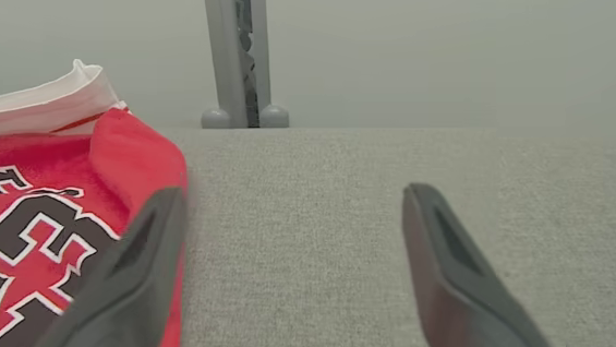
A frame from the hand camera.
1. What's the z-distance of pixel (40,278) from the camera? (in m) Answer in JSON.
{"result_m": 0.239}
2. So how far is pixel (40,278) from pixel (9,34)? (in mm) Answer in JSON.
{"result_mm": 499}
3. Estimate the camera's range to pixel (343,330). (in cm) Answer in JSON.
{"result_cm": 23.6}
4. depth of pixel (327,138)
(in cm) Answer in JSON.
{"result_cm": 39.0}
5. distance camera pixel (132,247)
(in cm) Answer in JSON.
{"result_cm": 8.6}
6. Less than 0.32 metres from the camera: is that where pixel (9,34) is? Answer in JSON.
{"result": false}
